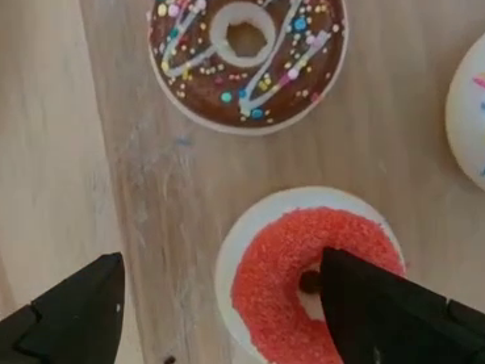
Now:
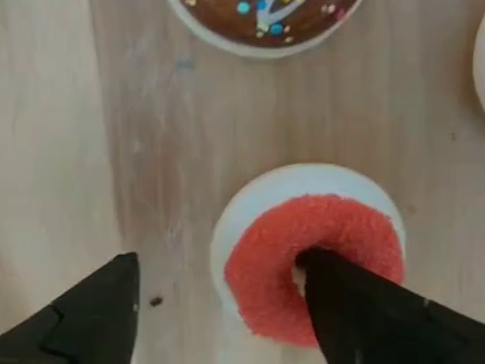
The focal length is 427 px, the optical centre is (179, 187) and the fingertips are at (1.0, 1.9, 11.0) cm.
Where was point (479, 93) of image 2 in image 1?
[455, 156]
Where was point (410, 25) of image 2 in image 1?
[385, 96]
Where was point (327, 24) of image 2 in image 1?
[303, 105]
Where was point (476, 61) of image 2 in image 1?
[448, 126]
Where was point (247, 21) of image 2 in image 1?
[232, 108]
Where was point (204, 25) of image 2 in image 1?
[194, 112]
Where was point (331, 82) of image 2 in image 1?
[318, 150]
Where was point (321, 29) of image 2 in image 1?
[298, 110]
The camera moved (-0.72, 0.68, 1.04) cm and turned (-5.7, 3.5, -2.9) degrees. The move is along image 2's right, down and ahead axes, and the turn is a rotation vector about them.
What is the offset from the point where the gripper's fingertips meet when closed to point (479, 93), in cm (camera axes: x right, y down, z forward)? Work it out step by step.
Match in image 1: (455, 156)
Lens distortion: small
Corrected for the turn = (455, 156) rotated by (5.7, -3.5, 2.9) degrees = (424, 128)
Parallax in x = 424 - 479 = -55 px
Pixels from centre = 424 - 179 = 245 px
Depth = (focal length * move right - pixels from centre * move ahead) / parallax = (427 * (-0.72) - 245 * 1.04) / (-55) = (-307.44 - 254.8) / (-55) = -562.24 / (-55) = 10.2 cm
Right of the camera = (x - centre x) * depth / focal length = (479 - 179) * 10.2 / 427 = 7.2 cm
Down from the camera = (y - centre y) * depth / focal length = (93 - 187) * 10.2 / 427 = -2.2 cm
Offset = (right, down, depth) - fingertips = (7.2, -2.2, 10.2) - (1.0, 1.9, 11.0) = (6.2, -4.1, -0.8) cm
Between the fingers? no
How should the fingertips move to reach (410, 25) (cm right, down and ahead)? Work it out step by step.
Match in image 1: (385, 96)
Lens distortion: small
Corrected for the turn = (385, 96) rotated by (5.7, -3.5, 2.9) degrees = (364, 64)
Parallax in x = 364 - 410 = -46 px
Pixels from centre = 364 - 179 = 185 px
Depth = (focal length * move right - pixels from centre * move ahead) / parallax = (427 * (-0.72) - 185 * 1.04) / (-46) = (-307.44 - 192.4) / (-46) = -499.84 / (-46) = 10.9 cm
Right of the camera = (x - centre x) * depth / focal length = (410 - 179) * 10.9 / 427 = 5.9 cm
Down from the camera = (y - centre y) * depth / focal length = (25 - 187) * 10.9 / 427 = -4.1 cm
Offset = (right, down, depth) - fingertips = (5.9, -4.1, 10.9) - (1.0, 1.9, 11.0) = (4.9, -6.0, -0.1) cm
Between the fingers? no
